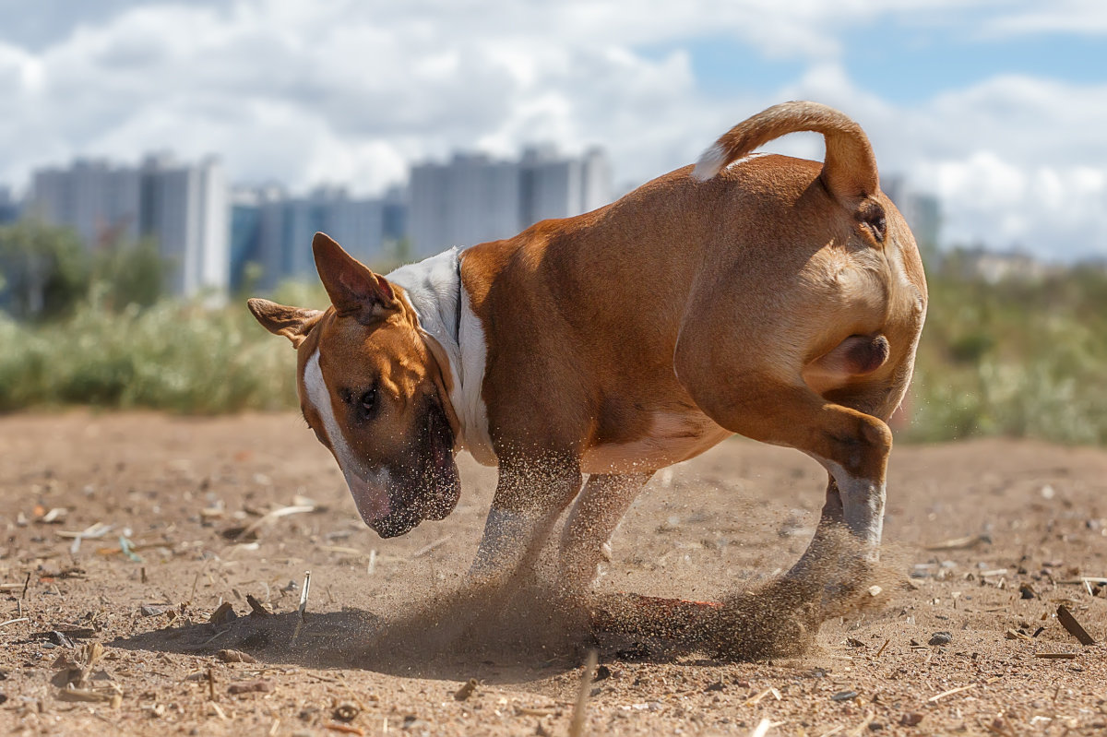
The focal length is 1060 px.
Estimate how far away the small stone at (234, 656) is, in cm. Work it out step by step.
Edges: (216, 656), (253, 657)
Real size ≈ 13.3 cm
Size in pixels = √((253 - 216)² + (657 - 656)²) = 37 px
Depth = focal length · real size / size in pixels = 1060 · 13.3 / 37 = 381.0 cm
